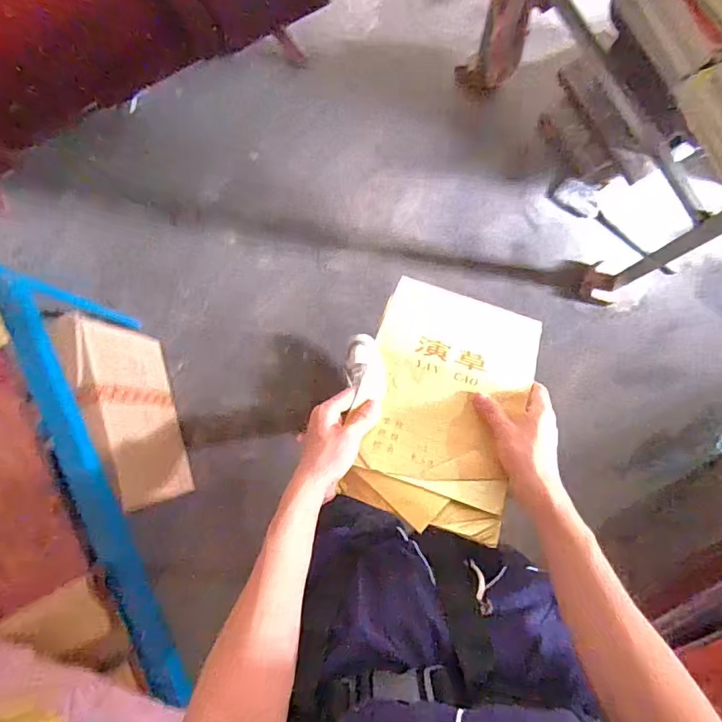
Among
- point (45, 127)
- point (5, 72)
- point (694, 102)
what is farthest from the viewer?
point (45, 127)

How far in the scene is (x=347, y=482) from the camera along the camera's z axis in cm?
54.0

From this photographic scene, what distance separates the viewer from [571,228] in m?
1.321

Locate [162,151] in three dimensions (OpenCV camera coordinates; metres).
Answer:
(-0.551, -0.579, 1.359)

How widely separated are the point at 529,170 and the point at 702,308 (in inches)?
23.84

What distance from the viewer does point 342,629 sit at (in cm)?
43.2

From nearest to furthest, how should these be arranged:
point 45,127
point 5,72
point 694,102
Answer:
point 694,102 → point 5,72 → point 45,127

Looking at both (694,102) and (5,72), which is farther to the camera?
(5,72)

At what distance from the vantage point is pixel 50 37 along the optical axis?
1.153 meters

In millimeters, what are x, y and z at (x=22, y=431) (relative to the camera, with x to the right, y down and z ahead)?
(-630, 131, 921)

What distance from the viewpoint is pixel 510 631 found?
44.3cm

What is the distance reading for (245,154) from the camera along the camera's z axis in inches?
53.39

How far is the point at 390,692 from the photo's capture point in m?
0.381

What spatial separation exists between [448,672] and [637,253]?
116.8cm

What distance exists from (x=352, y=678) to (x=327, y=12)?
1513 mm

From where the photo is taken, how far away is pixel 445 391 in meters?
0.558

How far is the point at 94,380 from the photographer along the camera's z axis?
3.470 ft

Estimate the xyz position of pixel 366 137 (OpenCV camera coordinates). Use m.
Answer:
(0.015, -0.627, 1.374)

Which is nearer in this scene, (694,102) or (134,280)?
(694,102)

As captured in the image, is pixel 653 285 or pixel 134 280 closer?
pixel 653 285

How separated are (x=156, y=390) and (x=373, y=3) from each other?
1.215m

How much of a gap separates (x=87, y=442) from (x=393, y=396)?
70.3 centimetres

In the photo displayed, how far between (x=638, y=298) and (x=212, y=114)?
4.096 feet
